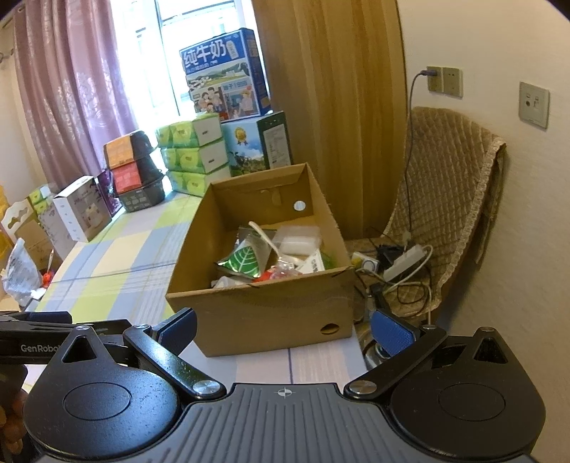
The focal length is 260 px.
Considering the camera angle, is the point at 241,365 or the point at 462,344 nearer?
the point at 462,344

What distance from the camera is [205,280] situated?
42.0 cm

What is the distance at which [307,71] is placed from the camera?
0.731 metres

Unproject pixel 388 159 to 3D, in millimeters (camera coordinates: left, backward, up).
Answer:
(-408, -951, 339)

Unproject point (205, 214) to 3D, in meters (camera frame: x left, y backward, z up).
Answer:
(0.148, -0.485, 0.060)

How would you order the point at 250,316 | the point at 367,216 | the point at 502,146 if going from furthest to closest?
the point at 367,216
the point at 502,146
the point at 250,316

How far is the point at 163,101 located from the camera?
1.558m

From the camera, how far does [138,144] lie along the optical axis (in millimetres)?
716

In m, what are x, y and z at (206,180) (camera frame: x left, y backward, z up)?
(0.223, -0.730, 0.191)

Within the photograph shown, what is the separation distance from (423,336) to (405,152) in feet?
2.938

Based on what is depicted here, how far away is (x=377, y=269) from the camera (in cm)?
88.0

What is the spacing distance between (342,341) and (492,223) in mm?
555

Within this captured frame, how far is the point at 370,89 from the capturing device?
781mm

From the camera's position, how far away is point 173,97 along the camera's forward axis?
1.554m

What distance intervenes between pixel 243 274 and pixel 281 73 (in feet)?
2.222

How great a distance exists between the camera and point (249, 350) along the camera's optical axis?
346 mm

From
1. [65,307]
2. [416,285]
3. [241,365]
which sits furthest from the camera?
[416,285]

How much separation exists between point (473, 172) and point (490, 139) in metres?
0.097

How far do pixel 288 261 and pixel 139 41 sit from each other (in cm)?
195.3

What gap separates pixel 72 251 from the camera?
0.697 meters

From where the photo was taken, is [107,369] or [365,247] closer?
[107,369]

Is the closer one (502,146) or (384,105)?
(502,146)

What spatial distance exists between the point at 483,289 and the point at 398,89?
2.423ft
